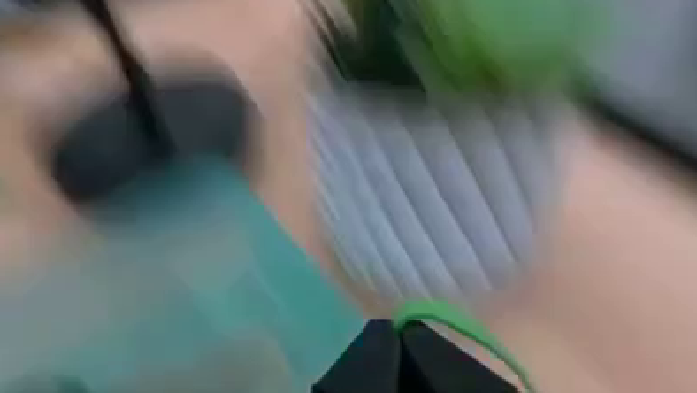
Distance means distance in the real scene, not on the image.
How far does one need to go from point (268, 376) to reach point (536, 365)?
0.446ft

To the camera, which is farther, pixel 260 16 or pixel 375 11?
pixel 260 16

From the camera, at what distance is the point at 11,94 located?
0.49 meters

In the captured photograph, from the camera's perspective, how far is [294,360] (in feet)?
0.96

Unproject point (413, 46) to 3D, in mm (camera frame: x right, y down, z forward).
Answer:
(25, -58, 231)

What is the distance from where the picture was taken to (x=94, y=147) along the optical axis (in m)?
0.39

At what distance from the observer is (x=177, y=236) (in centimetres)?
36.1

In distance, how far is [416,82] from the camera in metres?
0.24

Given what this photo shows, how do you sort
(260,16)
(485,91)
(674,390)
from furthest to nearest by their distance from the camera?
1. (260,16)
2. (674,390)
3. (485,91)

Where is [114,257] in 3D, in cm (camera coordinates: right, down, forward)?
(-14.5, 3.8, 35.1)

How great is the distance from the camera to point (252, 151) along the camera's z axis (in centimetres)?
40.1

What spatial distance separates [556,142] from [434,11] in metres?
0.08

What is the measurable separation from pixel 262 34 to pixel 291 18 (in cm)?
3.7

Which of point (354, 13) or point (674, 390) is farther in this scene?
point (674, 390)

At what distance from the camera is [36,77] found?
506mm

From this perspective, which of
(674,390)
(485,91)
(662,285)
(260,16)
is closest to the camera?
(485,91)

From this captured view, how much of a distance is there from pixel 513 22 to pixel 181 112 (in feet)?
0.86

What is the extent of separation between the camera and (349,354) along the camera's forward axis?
3.46 inches

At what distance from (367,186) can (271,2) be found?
375 mm

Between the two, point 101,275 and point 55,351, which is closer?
point 55,351

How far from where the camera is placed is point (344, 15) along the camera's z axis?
0.25 metres

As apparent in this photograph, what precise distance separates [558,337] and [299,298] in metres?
0.14

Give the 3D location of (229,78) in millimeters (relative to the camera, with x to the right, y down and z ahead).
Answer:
(-91, -89, 447)
